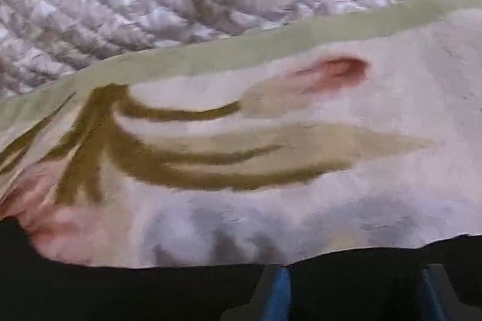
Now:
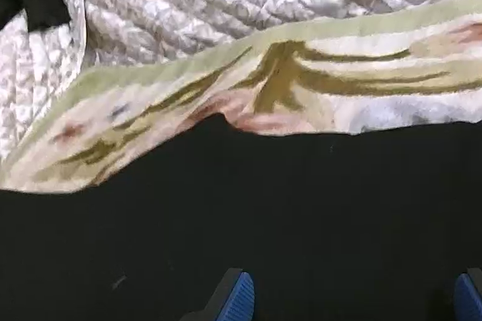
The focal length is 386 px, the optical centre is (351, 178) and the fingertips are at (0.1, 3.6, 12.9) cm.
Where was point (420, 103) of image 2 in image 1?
[227, 209]
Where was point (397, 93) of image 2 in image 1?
[203, 186]
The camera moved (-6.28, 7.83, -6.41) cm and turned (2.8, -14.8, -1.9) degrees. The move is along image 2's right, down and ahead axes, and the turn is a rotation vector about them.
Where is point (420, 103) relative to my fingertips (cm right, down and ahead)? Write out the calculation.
Match in image 1: (227, 209)
Lens distortion: small
Corrected for the turn = (227, 209) rotated by (-2.8, 14.8, 1.9) degrees = (329, 224)
Shift in y = 224 - 103 = 121 px
Pixels from centre = 224 - 178 = 46 px
Depth = (focal length · move down - pixels from centre · move ahead) / shift = (386 · 7.83 - 46 · (-6.41)) / 121 = (3022.38 - (-294.86)) / 121 = 3317.24 / 121 = 27.4 cm
Right of the camera = (x - centre x) · depth / focal length = (420 - 351) · 27.4 / 386 = 4.9 cm
Down from the camera = (y - centre y) · depth / focal length = (103 - 178) · 27.4 / 386 = -5.3 cm
From the fingertips = (right, down, depth) - fingertips = (4.9, -5.3, 27.4) - (0.1, 3.6, 12.9) = (4.8, -8.9, 14.5) cm
Would the fingertips close on that exact spot? no
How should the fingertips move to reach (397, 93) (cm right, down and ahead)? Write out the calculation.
Match in image 1: (203, 186)
Lens distortion: small
Corrected for the turn = (203, 186) rotated by (-2.8, 14.8, 1.9) degrees = (309, 201)
Shift in y = 201 - 93 = 108 px
Pixels from centre = 201 - 178 = 23 px
Depth = (focal length · move down - pixels from centre · move ahead) / shift = (386 · 7.83 - 23 · (-6.41)) / 108 = (3022.38 - (-147.43)) / 108 = 3169.81 / 108 = 29.4 cm
Right of the camera ≈ 3.6 cm
Down from the camera ≈ -6.6 cm
From the fingertips = (right, down, depth) - fingertips = (3.6, -6.6, 29.4) - (0.1, 3.6, 12.9) = (3.5, -10.2, 16.5) cm
Would the fingertips close on that exact spot? no
